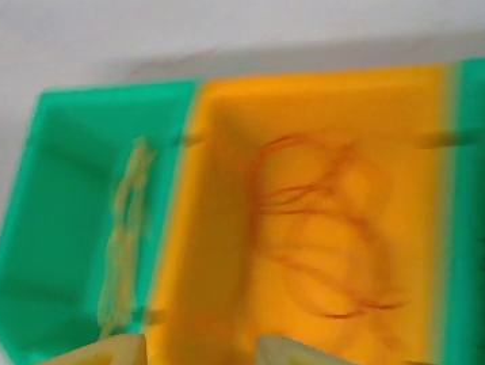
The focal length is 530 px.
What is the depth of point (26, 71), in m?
0.488
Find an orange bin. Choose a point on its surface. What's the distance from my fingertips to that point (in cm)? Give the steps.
Where the fingertips would meet: at (200, 361), depth ~ 9.4 cm
Orange bin: at (305, 231), depth ~ 30.6 cm
Ahead = object depth - fingertip depth = 30.6 - 9.4 = 21.2 cm
Right of the fingertips ~ 6.4 cm
Down from the fingertips ~ 0.1 cm
Distance = sqrt(ahead**2 + right**2 + down**2) = sqrt(21.2**2 + 6.4**2 + 0.1**2) = 22.1 cm
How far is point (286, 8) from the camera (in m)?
0.367
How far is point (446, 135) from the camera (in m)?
0.218
